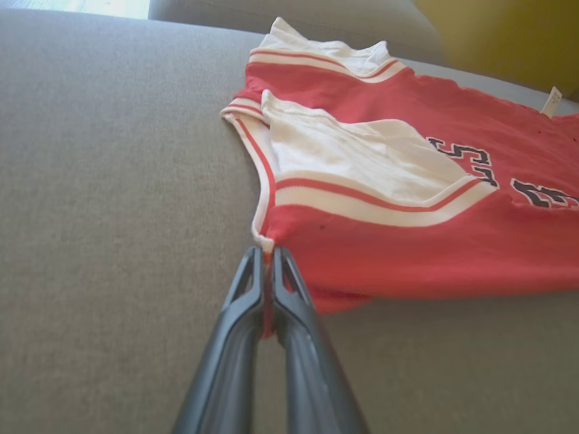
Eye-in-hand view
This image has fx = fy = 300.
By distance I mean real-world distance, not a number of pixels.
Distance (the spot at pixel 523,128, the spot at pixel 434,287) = 0.27 meters
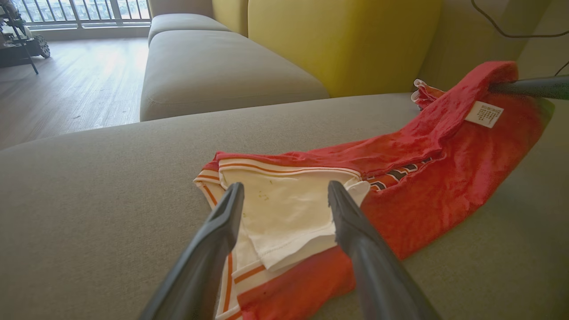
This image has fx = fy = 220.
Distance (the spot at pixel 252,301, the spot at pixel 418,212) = 0.19 meters
